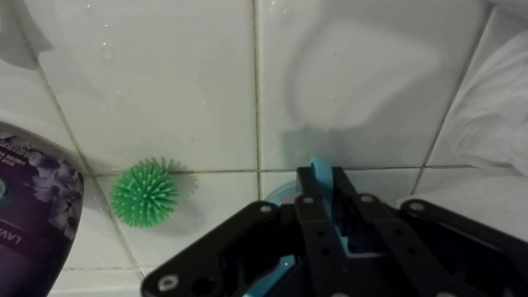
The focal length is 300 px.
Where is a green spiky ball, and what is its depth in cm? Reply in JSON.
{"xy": [145, 191], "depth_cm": 17.6}
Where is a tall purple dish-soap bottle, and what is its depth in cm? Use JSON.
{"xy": [41, 180], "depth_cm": 16.5}
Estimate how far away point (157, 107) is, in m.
0.17
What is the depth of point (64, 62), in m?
0.15
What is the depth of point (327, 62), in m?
0.16
